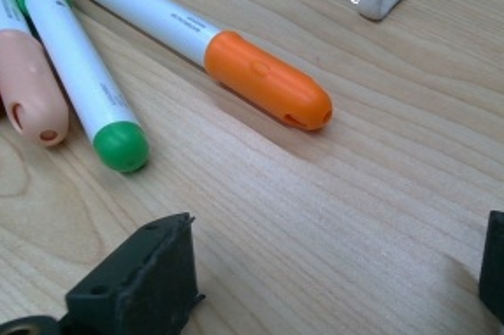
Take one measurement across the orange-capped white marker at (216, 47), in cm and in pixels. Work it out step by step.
Actual size ~ 1.4 cm
Endpoints: (205, 67), (227, 31)
Apparent size = sqrt((227 - 205)**2 + (67 - 31)**2) = 42 px
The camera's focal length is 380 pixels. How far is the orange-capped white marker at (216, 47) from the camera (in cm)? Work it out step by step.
Depth = focal length * actual size / apparent size = 380 * 1.4 / 42 = 12.7 cm
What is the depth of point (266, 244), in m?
0.11
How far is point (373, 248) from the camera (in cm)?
11.0
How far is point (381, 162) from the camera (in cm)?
12.5
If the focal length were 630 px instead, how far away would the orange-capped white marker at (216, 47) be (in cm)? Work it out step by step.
Depth = focal length * actual size / apparent size = 630 * 1.4 / 42 = 21.0 cm
